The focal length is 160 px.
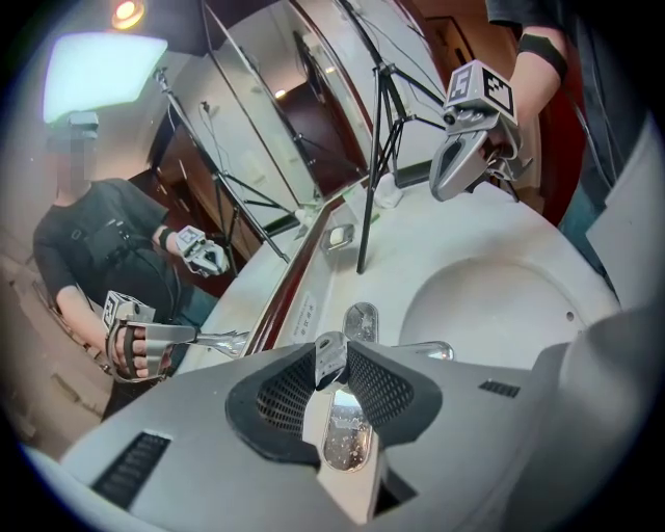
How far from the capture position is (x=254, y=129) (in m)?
0.590

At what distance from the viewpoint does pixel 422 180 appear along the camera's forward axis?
0.615 metres

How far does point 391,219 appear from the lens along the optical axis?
0.510 m

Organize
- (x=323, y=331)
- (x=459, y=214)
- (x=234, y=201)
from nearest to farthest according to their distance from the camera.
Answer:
1. (x=323, y=331)
2. (x=459, y=214)
3. (x=234, y=201)

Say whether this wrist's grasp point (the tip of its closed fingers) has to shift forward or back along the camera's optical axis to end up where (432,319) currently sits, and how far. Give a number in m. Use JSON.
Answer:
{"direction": "forward", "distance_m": 0.129}

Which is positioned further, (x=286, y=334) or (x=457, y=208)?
(x=457, y=208)

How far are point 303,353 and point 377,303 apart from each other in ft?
0.755

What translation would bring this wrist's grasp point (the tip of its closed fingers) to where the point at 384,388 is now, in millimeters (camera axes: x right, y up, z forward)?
(22, -15, -40)

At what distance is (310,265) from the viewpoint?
32.9cm

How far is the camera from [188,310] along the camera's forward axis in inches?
20.11

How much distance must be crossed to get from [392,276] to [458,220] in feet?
0.873

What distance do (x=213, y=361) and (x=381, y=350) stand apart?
1.827 ft

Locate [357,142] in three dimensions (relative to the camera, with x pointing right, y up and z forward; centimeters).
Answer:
(13.3, 57.9, 63.6)

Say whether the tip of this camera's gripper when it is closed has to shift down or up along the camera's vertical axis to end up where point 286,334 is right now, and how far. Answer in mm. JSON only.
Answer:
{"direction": "down", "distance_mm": 57}

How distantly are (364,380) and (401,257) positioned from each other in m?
0.326

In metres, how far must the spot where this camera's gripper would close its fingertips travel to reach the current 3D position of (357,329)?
0.174

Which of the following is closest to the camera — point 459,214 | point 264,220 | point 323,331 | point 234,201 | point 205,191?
point 323,331

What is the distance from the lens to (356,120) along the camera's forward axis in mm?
570

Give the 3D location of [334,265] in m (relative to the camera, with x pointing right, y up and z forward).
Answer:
(0.011, -0.005, 0.434)

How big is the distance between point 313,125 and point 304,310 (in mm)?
805

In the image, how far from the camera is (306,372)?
0.094 meters

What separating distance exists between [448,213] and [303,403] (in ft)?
1.793

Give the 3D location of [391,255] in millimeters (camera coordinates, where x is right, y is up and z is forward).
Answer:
(155, 22, 384)

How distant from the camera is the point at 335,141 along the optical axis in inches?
25.36

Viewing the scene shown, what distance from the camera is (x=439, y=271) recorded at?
28.5 cm

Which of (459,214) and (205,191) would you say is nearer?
(459,214)

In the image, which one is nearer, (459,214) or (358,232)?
(459,214)
